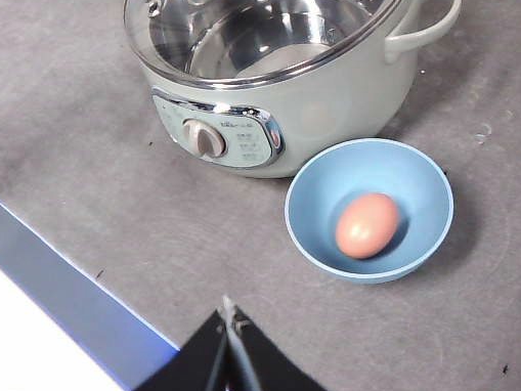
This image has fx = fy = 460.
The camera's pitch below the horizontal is 56 degrees.
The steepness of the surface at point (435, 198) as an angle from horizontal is 70 degrees.
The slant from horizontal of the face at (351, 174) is 62 degrees.
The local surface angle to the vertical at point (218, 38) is 24 degrees.
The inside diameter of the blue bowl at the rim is 11.2 centimetres.
